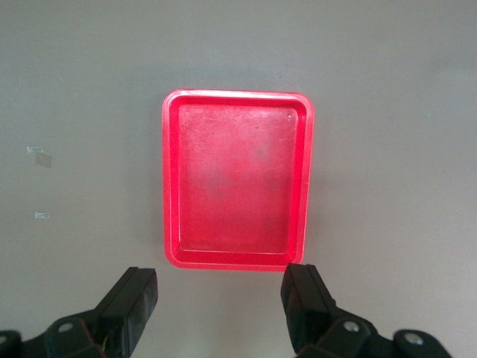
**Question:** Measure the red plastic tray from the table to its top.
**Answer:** It stands 2.8 centimeters high.

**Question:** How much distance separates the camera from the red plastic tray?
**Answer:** Its depth is about 54.7 centimeters.

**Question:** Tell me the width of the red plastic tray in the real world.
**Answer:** Just about 26.3 centimeters.

